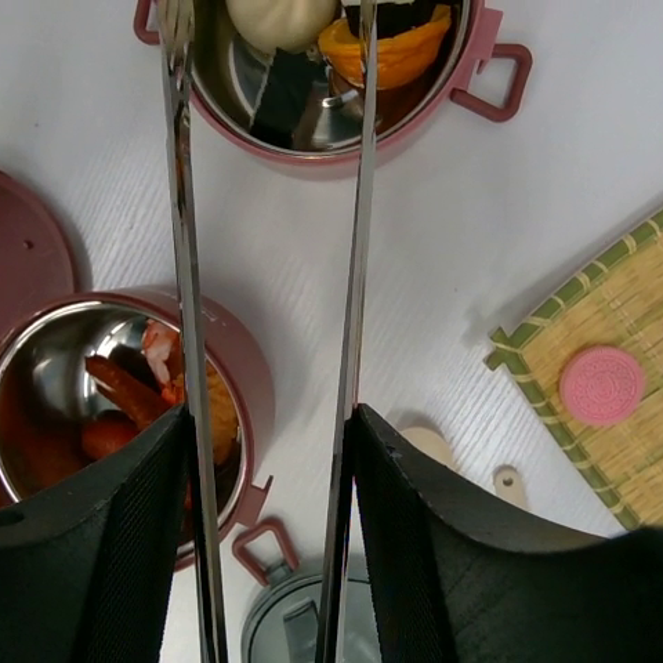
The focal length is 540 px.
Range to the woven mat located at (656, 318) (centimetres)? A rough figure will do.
about 29 centimetres
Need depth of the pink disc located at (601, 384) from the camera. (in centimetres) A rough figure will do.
about 29 centimetres
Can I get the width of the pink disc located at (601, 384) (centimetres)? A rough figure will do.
about 5 centimetres
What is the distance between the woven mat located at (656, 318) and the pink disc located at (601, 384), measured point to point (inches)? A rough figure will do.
about 2 inches
